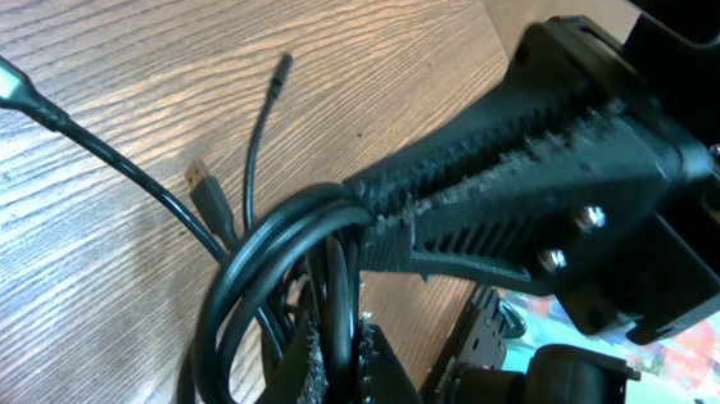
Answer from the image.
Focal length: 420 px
The real-world distance between point (207, 58) and point (514, 267) is approximately 11.3 in.
The z-distance from the camera to point (71, 289) is 9.1 in.
From where the picture was taken, point (623, 130) is about 4.2 in away.
The photo places point (207, 58) at a depth of 12.7 in.
The z-distance from the camera to point (377, 250) is 4.4 in.
